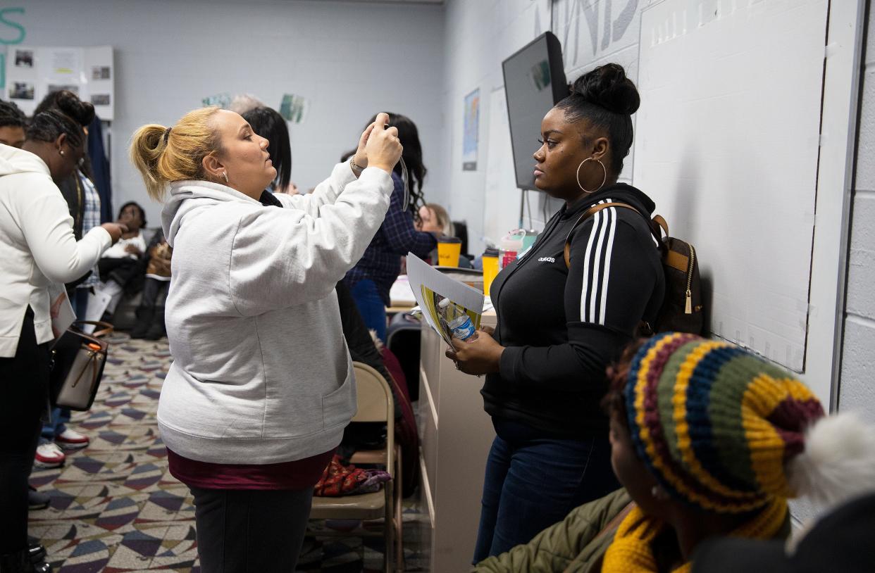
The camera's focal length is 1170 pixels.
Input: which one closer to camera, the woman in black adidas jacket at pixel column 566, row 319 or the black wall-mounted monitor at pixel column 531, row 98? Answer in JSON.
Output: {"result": "woman in black adidas jacket"}
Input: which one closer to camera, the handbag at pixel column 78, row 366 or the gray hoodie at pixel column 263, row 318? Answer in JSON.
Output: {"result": "gray hoodie"}
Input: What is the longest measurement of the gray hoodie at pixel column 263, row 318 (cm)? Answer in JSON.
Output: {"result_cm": 58.5}
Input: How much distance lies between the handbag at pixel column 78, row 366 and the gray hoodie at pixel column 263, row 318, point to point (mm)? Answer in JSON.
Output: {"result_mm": 1547}
